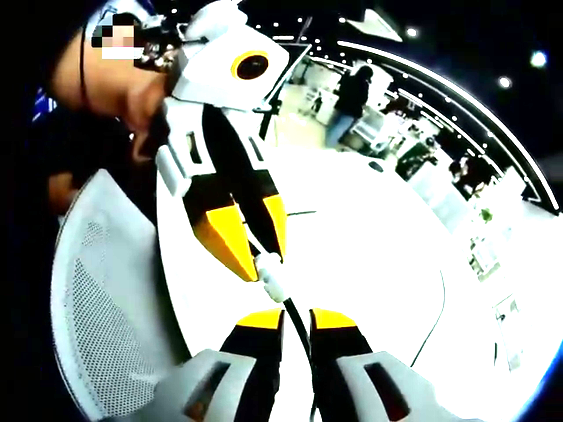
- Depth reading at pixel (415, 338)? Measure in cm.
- Depth: 29.6 centimetres.
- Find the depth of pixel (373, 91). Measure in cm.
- Depth: 399.3 centimetres.
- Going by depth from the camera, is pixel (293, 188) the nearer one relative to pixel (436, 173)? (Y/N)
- Y
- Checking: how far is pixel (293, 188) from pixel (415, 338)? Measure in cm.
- Looks like 51.6 centimetres.
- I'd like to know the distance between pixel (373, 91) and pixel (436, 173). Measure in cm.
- Just about 480.4 centimetres.
